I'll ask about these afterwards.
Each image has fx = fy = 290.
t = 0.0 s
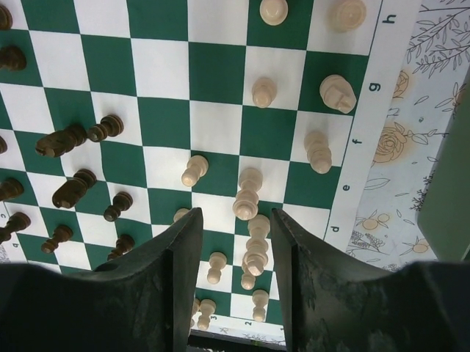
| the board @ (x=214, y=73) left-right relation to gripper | Left. |
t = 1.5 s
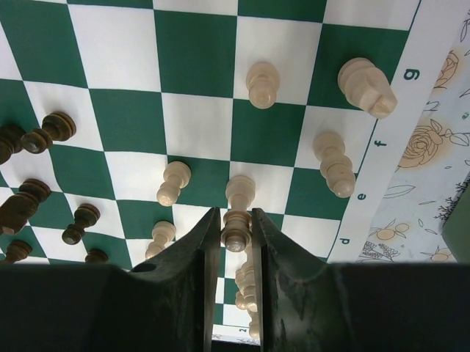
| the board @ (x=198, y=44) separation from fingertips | 0.085 metres. |
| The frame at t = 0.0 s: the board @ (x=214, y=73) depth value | 0.189 metres. |
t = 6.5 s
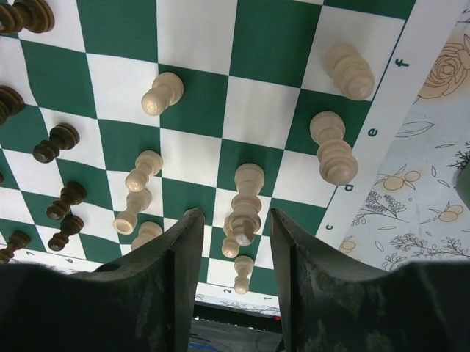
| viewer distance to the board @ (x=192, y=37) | 0.139 metres. |
